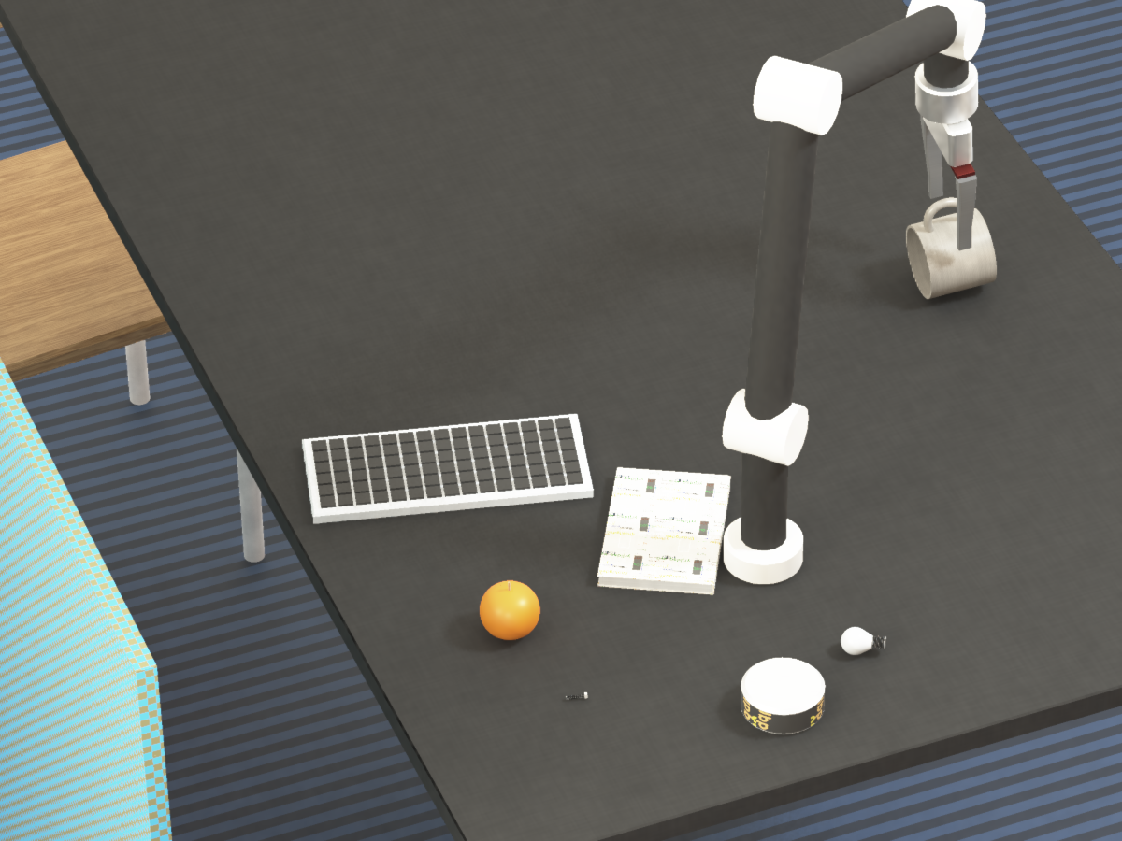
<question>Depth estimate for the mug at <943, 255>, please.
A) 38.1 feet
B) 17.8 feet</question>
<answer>B</answer>
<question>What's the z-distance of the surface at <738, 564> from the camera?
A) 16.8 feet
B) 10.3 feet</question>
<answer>A</answer>
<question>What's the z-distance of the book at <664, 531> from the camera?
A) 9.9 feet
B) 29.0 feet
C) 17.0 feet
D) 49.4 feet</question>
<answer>C</answer>
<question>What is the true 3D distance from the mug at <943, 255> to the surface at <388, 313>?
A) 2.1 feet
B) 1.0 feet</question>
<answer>A</answer>
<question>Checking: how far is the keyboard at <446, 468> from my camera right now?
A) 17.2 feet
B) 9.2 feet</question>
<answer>A</answer>
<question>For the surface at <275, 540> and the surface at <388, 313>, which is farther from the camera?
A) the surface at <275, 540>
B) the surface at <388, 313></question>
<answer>A</answer>
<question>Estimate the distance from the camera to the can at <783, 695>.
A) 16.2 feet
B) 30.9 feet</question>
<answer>A</answer>
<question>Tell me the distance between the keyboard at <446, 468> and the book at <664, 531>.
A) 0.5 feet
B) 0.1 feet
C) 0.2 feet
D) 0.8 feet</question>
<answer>D</answer>
